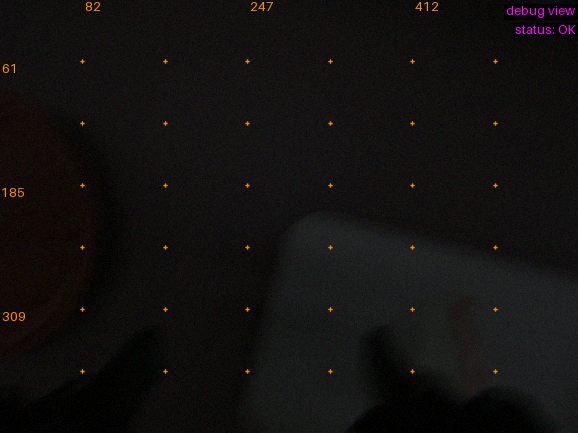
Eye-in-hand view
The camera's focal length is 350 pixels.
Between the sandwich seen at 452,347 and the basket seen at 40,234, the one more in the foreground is the sandwich.
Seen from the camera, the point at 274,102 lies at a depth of 39.5 centimetres.
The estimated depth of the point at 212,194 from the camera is 40.3 centimetres.
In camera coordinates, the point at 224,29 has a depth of 39.0 centimetres.
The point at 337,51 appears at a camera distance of 39.1 centimetres.
